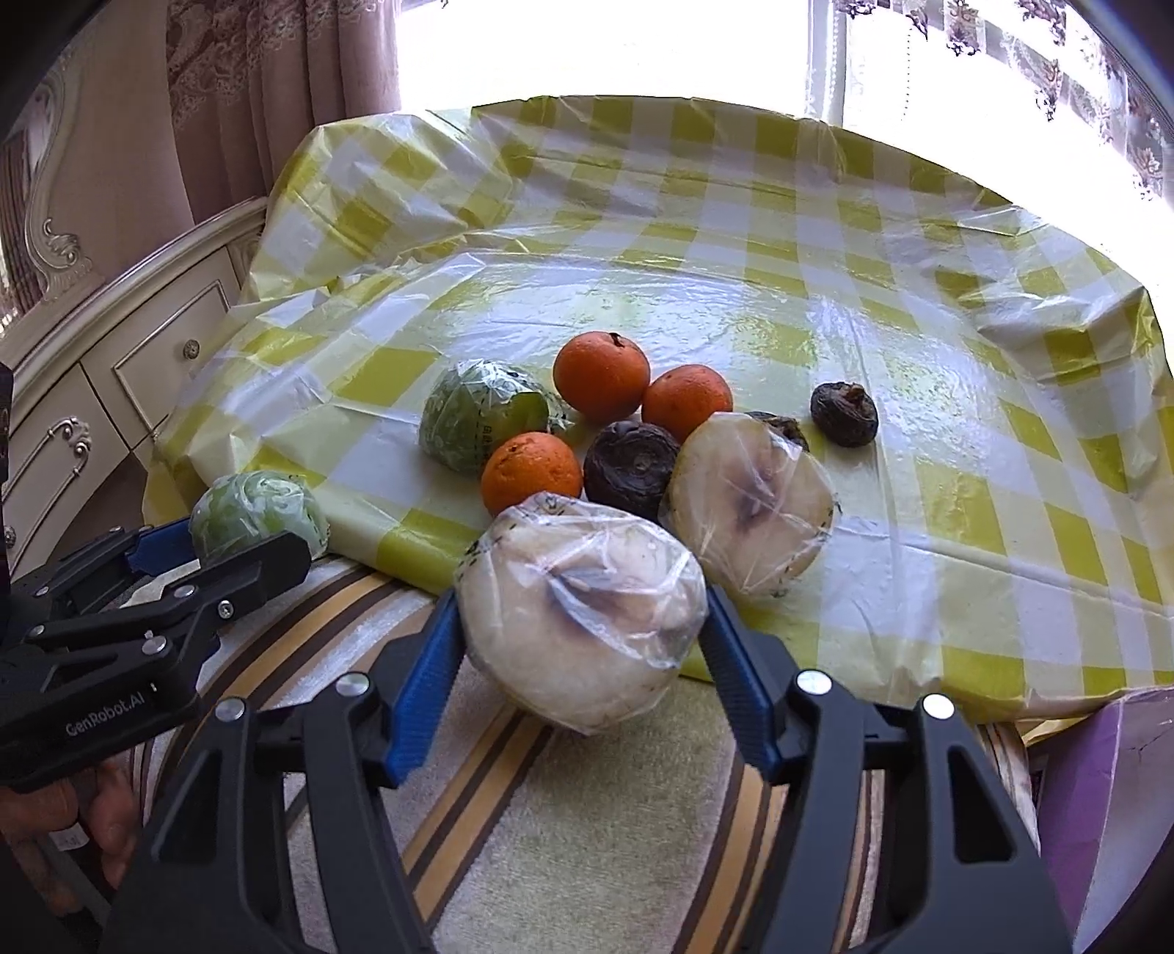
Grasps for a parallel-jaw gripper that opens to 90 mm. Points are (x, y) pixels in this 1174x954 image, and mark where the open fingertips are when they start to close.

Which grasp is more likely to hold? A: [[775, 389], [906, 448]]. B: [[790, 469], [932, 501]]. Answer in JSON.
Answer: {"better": "A", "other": "misses"}

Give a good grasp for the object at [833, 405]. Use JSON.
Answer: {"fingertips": [[798, 437], [878, 408]]}

